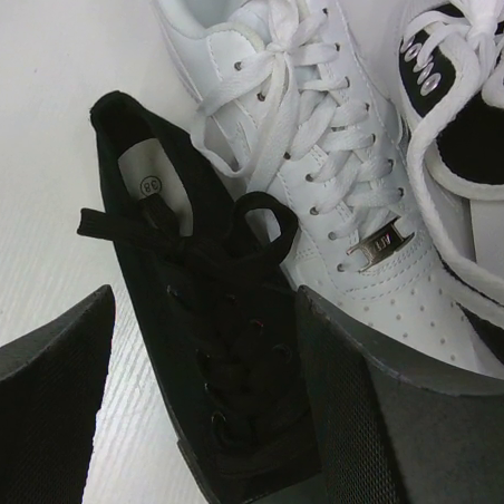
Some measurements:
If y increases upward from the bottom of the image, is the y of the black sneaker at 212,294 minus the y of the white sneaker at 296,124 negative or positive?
negative
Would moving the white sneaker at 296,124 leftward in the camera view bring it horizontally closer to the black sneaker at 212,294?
yes
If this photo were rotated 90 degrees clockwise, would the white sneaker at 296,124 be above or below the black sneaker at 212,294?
below
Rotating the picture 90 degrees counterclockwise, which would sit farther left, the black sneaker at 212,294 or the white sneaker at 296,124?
the white sneaker
